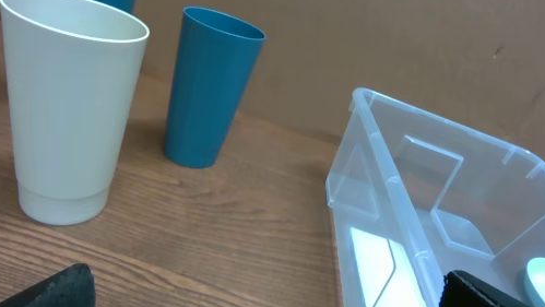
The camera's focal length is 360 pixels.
Is it the point at (410, 73) or the point at (69, 84) that's farther from the camera?
=> point at (410, 73)
Report the point-to-point distance between the point at (348, 81) and the point at (410, 73). Answer in centimetres. Round it.
=> 10
Depth reading at the point at (537, 267), in centimetres? Round it.
=> 41
